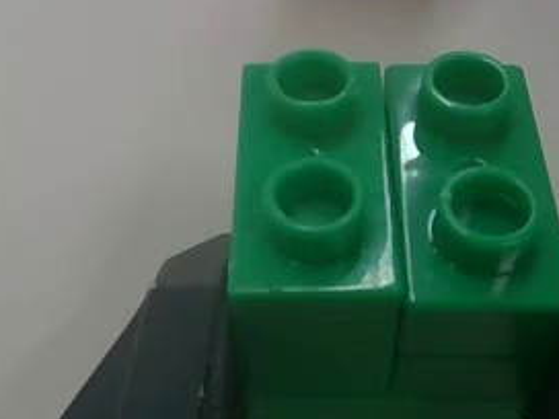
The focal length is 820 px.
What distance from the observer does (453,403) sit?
0.288 ft

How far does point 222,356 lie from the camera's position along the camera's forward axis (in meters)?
0.072

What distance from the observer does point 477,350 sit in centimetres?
7.9

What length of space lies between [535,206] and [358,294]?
0.73 inches

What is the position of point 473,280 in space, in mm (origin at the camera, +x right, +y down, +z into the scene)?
(18, 7, 75)

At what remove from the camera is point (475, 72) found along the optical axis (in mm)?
87

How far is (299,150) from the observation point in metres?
0.084

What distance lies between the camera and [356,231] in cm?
7.5

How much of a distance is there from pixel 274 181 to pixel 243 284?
0.010 meters

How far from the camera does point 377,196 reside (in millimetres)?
81

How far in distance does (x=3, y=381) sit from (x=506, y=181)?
0.069 m

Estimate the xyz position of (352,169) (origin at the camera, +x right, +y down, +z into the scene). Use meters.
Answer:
(0.007, -0.004, 0.077)

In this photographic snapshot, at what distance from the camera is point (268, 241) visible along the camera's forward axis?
77 mm

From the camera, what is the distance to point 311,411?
90mm

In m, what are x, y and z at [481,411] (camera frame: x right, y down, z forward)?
(0.022, 0.022, 0.089)

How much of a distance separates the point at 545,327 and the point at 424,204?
16 mm

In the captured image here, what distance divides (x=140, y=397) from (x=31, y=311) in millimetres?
51
